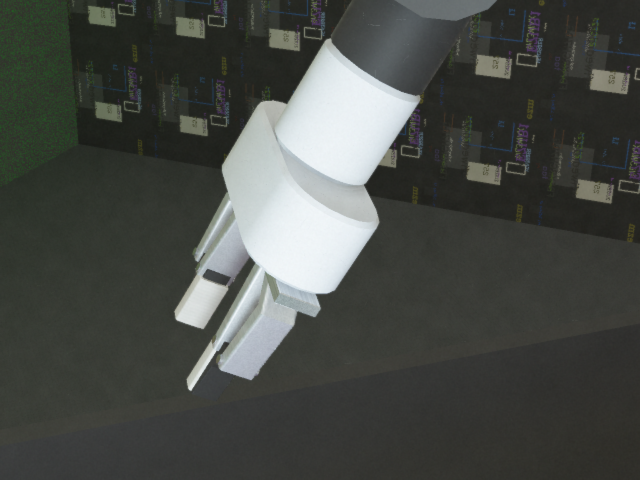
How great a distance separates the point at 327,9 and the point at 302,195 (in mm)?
3136

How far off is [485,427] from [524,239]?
8.426 feet

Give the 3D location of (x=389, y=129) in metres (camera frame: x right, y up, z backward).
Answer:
(0.031, 0.050, -0.490)

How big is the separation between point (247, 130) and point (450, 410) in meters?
0.44

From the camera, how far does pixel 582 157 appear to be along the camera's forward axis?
3.38 meters

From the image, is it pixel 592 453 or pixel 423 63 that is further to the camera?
pixel 592 453

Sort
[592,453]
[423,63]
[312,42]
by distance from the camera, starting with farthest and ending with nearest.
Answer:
[312,42] > [592,453] > [423,63]

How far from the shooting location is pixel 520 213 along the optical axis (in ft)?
11.61

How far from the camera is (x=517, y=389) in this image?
91.5cm

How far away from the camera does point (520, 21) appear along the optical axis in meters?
3.29

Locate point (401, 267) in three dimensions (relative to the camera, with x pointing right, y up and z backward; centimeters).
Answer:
(24.3, -8.2, -324.0)

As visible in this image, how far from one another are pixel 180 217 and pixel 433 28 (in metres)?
3.11

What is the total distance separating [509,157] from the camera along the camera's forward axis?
347.6 cm

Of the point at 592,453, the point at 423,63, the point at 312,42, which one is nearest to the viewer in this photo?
the point at 423,63

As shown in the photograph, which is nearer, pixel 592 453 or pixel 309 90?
pixel 309 90

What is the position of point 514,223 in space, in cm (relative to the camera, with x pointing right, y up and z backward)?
(63.3, 5.4, -354.2)

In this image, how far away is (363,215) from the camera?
485 millimetres

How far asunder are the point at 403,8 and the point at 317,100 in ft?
0.18

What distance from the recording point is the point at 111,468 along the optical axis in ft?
2.63

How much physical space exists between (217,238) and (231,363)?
83 mm

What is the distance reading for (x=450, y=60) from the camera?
3.43 m

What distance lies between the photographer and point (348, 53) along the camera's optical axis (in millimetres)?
476
